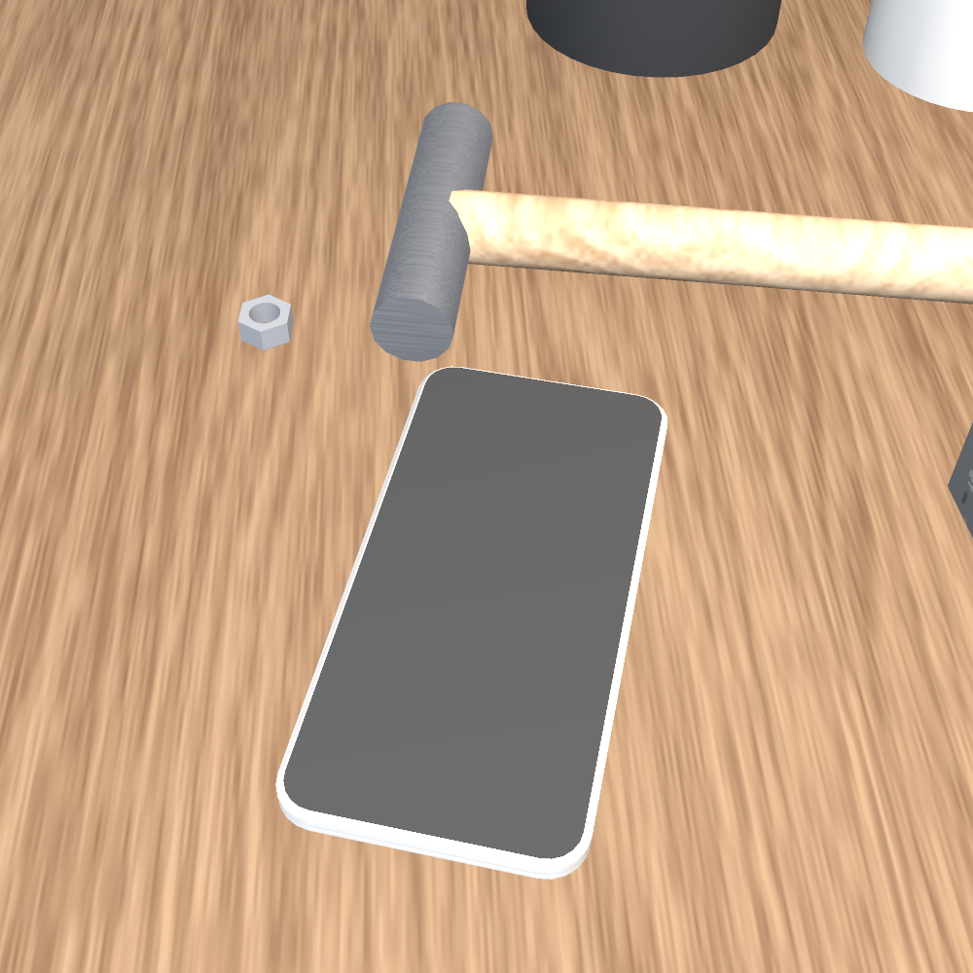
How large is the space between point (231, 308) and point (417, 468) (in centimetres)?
10.4

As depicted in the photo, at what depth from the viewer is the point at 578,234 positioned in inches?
17.58

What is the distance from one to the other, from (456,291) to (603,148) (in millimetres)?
121

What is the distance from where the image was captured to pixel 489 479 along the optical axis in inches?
15.39

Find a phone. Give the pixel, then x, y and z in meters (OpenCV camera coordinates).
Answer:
[484,628], at (-0.001, 0.038, 0.356)

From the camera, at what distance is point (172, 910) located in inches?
12.28

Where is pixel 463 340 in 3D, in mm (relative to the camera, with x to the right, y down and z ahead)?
(-8, -48, 443)

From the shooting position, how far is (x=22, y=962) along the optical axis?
30.3cm

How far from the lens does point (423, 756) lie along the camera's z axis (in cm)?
33.0

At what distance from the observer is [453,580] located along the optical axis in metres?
0.37

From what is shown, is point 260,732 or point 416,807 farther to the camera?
point 260,732

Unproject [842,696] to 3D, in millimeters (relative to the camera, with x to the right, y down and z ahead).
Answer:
(93, 55, 352)

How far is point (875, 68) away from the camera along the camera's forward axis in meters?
0.55

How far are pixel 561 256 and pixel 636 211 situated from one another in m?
0.03

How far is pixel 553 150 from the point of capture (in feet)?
1.69

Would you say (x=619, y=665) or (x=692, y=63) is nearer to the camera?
(x=619, y=665)

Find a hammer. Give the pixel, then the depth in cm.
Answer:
(625, 242), 44.6 cm

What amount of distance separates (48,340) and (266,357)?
7.3 cm

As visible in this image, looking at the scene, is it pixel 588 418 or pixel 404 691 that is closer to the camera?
pixel 404 691
